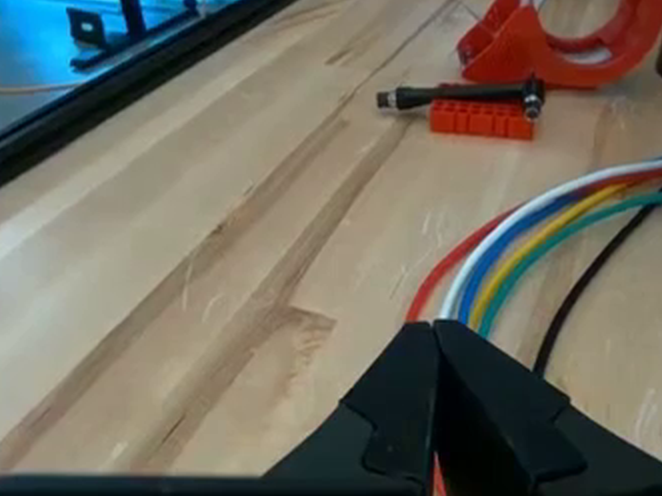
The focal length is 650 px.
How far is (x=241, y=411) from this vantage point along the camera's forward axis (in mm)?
245

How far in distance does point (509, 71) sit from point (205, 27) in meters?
0.259

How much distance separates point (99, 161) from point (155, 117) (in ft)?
0.203

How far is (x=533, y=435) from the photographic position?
65 millimetres

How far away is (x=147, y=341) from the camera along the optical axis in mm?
278

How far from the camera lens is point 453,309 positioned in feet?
0.902

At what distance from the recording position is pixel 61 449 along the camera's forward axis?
23.7cm

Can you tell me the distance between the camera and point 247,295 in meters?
0.298

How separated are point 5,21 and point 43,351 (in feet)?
11.619

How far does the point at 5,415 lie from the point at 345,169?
8.52 inches

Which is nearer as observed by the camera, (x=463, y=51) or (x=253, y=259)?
(x=253, y=259)

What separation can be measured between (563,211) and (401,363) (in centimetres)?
27.4

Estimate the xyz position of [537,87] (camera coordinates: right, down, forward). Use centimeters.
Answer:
(12.8, -10.0, 39.4)

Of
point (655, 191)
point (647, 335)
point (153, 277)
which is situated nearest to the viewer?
point (647, 335)

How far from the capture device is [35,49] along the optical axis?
293.3 centimetres

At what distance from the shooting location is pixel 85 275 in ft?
1.037

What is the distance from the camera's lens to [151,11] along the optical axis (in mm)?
3264

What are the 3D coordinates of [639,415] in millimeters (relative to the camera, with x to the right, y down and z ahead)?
(112, 61, 230)

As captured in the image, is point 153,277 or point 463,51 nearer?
point 153,277

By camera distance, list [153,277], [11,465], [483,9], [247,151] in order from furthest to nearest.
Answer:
[483,9] → [247,151] → [153,277] → [11,465]

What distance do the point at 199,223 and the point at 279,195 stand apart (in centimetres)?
4.7

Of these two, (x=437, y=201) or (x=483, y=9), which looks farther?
(x=483, y=9)

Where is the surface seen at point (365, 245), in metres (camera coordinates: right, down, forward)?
(0.017, -0.002, 0.322)
